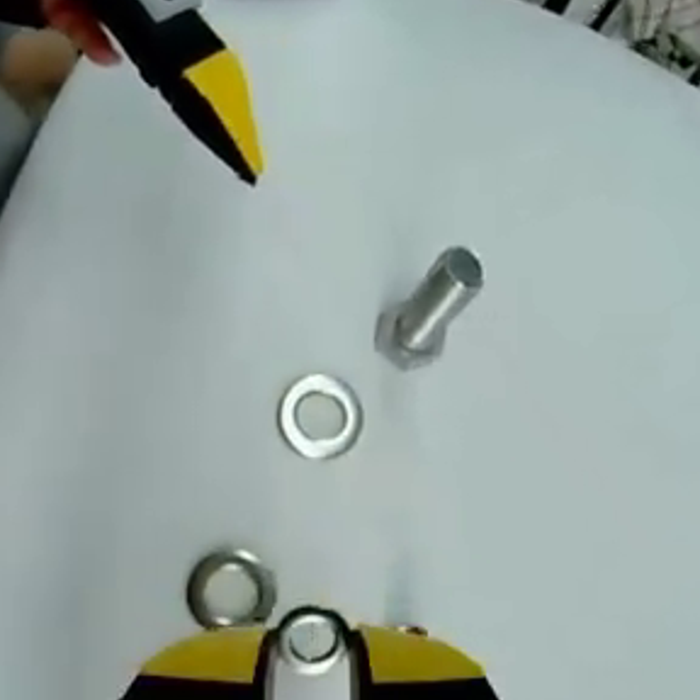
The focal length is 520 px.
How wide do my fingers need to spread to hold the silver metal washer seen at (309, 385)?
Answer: 3.4 centimeters
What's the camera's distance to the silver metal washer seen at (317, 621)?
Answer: 12.9 centimeters
